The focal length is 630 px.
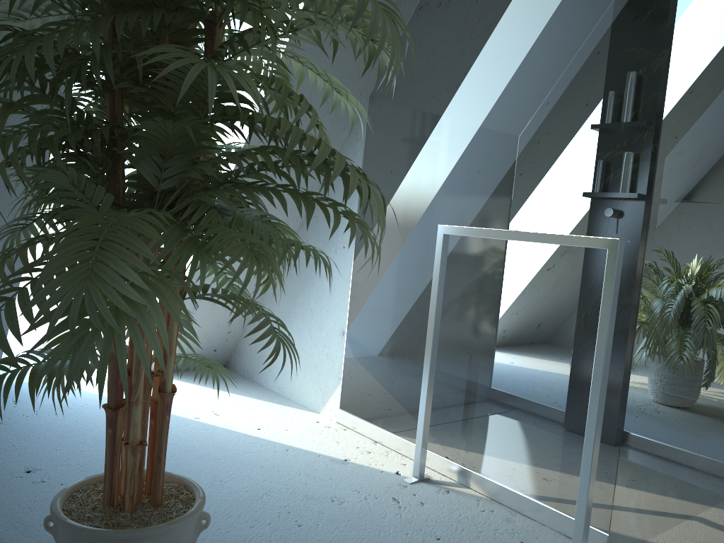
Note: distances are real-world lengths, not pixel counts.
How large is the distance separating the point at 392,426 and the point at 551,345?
0.78 m

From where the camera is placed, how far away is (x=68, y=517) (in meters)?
1.16

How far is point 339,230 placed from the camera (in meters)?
2.68

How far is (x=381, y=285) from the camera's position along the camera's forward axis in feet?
8.07

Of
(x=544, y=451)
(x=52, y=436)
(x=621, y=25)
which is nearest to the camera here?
(x=621, y=25)

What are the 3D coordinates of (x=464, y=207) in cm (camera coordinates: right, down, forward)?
(35, -22, 214)

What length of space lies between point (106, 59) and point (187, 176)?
216 mm

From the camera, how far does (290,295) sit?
296cm

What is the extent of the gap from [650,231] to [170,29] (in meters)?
2.21

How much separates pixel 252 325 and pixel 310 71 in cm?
195

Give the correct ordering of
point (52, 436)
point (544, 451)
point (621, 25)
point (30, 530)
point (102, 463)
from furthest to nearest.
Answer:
point (52, 436) > point (102, 463) > point (544, 451) > point (621, 25) > point (30, 530)

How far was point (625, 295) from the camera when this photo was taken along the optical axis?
5.56 ft

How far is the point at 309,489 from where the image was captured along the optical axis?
77.0 inches

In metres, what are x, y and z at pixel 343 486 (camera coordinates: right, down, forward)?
(-0.06, 0.69, 2.00)

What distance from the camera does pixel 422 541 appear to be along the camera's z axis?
1.69m

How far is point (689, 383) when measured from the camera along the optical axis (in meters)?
2.52

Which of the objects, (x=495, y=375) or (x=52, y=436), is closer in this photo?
(x=495, y=375)

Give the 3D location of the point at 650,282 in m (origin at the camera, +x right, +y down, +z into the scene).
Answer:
(1.22, 0.05, 2.66)

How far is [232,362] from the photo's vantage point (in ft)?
11.1

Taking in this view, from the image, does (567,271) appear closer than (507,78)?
Yes

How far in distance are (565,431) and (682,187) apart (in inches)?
51.7

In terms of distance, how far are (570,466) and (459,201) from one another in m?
0.92

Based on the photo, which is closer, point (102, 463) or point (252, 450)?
point (102, 463)
